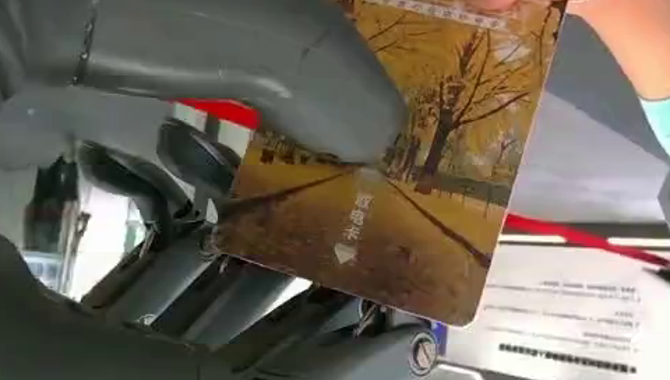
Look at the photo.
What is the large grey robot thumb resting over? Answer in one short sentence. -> It is over the card with the picture of autumn trees.
How far does point 476,169 lie from the point of view of this shot? -> Roughly 4.8 inches from the viewpoint.
How far is the card seen at 409,168 from me, looking through this camera? -> It's roughly 4.9 inches from the lens.
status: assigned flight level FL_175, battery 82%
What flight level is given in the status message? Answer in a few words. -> FL_175
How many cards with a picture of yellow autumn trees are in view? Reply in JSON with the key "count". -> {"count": 1}
What's the camera depth reading for point 462,95? -> 4.9 inches, roughly.
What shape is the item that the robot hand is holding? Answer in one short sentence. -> It is a flat rectangle with rounded corners.
